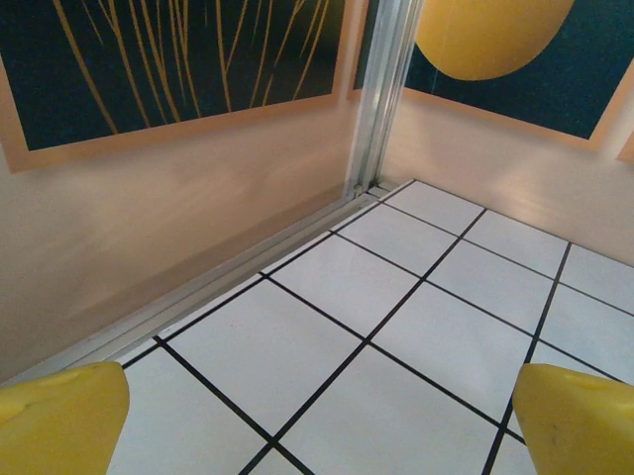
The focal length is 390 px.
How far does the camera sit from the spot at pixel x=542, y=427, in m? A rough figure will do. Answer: About 0.08 metres from the camera.
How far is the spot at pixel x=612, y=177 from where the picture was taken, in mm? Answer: That's 405 millimetres.
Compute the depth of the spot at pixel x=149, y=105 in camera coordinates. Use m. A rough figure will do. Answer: 0.27 metres from the camera.
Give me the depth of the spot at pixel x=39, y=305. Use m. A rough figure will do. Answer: Roughly 0.26 metres from the viewpoint.
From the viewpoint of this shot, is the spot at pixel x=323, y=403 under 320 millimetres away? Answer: yep
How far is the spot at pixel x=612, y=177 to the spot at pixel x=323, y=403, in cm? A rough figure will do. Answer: Looks like 39 centimetres.
